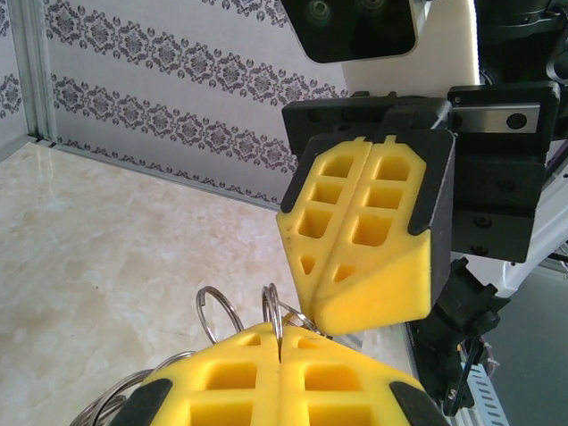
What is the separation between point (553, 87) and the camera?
0.117 m

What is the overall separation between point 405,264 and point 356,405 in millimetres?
46

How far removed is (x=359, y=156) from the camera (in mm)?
122

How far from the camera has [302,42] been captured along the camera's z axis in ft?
0.427

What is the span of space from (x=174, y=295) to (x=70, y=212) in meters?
0.226

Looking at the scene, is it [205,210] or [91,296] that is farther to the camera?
[205,210]

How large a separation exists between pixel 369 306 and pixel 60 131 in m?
0.824

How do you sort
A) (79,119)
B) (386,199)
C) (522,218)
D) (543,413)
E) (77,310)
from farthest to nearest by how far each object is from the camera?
(79,119) → (543,413) → (77,310) → (522,218) → (386,199)

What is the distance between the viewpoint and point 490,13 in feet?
0.528

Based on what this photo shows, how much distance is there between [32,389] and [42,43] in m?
0.591

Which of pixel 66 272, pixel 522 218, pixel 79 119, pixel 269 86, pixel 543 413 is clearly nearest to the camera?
pixel 522 218

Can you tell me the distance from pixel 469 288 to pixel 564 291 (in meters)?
0.502

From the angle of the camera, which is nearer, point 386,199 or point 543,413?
point 386,199

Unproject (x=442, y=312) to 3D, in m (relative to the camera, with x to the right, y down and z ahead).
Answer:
(0.217, 0.136, 0.481)

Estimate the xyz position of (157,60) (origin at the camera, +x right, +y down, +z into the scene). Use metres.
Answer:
(-0.232, -0.279, 0.637)

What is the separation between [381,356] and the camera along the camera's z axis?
0.497 meters

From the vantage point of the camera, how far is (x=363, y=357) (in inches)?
2.90

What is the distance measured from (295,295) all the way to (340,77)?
1.285 feet

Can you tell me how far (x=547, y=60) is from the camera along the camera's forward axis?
0.615ft

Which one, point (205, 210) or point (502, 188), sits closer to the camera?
point (502, 188)

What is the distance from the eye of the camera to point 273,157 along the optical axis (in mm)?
733

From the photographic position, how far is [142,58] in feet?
2.088

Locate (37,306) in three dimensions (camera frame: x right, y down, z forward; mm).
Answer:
(-293, 112, 409)
